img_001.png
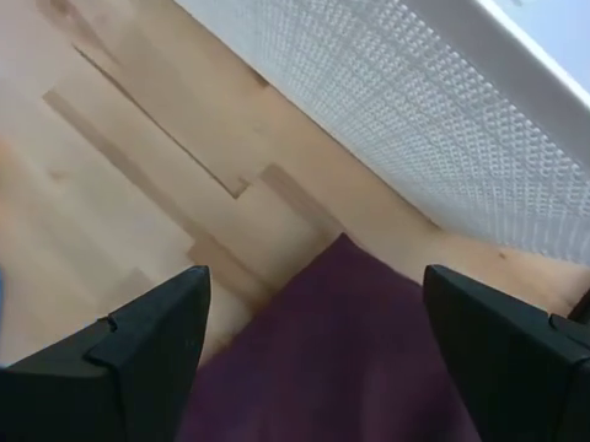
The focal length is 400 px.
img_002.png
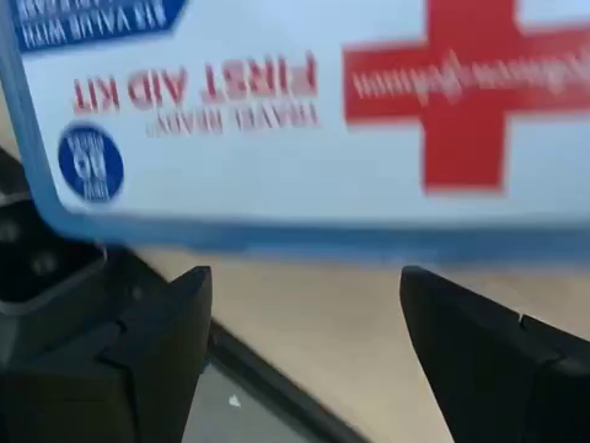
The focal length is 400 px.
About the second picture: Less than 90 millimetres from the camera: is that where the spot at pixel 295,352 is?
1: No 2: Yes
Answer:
1: No
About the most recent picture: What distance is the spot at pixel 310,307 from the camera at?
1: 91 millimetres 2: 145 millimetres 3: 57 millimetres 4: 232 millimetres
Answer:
2: 145 millimetres
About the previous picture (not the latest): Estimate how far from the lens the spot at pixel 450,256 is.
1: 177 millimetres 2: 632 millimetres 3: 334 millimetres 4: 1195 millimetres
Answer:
3: 334 millimetres
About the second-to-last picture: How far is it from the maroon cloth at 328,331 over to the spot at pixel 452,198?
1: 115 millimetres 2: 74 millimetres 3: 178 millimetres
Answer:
1: 115 millimetres
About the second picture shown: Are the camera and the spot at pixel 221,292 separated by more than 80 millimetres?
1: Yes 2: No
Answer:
1: Yes
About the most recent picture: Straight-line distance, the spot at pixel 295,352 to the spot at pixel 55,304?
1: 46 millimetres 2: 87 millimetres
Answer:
2: 87 millimetres
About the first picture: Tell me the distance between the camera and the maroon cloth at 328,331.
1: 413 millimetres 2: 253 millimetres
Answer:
2: 253 millimetres
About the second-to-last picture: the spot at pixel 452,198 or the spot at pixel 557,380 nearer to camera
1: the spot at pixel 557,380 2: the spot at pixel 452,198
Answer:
1: the spot at pixel 557,380
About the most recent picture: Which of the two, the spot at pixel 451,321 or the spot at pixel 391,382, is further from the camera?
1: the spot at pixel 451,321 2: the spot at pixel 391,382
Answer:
2: the spot at pixel 391,382
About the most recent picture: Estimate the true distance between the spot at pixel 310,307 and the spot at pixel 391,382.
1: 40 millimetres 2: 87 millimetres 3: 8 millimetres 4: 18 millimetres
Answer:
1: 40 millimetres
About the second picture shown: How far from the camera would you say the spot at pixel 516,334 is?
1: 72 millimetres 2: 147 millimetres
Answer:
1: 72 millimetres
